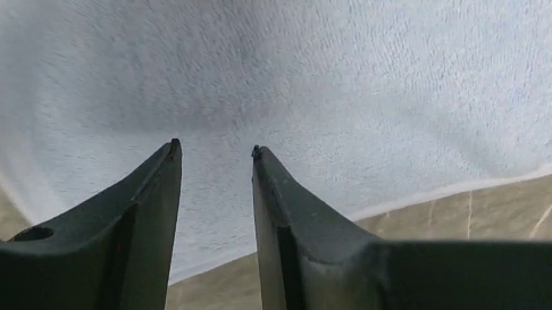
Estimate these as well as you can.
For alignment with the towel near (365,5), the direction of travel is right.
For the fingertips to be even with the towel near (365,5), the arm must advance 55 millimetres.
